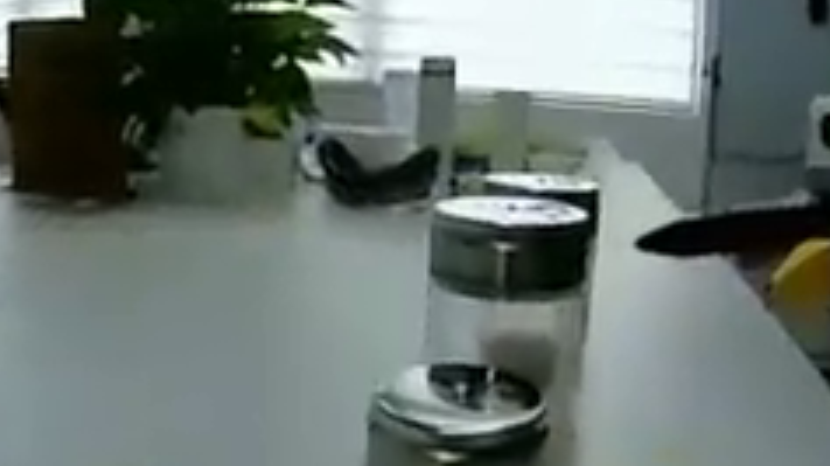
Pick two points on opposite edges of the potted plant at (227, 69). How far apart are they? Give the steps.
True span ≈ 32.4 cm
Edge pixels: (123, 91), (345, 45)
Span in the image = sqrt((345 - 123)^2 + (91 - 45)^2) = 227 px
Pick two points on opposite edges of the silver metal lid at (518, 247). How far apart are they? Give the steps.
True span ≈ 5.4 cm
Edge pixels: (432, 247), (590, 247)
Span in the image = 590 - 432 = 158 px
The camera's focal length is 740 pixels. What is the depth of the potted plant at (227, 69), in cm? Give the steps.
Distance = focal length * true span / span in the image = 740 * 32.4 / 227 = 105.6 cm
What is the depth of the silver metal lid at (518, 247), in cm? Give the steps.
Distance = focal length * true span / span in the image = 740 * 5.4 / 158 = 25.3 cm
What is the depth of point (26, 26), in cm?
97.4
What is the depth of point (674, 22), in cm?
232.4
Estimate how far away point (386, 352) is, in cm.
45.8
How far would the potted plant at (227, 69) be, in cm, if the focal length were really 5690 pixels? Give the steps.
Distance = focal length * true span / span in the image = 5690 * 32.4 / 227 = 812.1 cm
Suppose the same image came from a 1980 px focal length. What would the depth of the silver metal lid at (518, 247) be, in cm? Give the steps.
Distance = focal length * true span / span in the image = 1980 * 5.4 / 158 = 67.7 cm
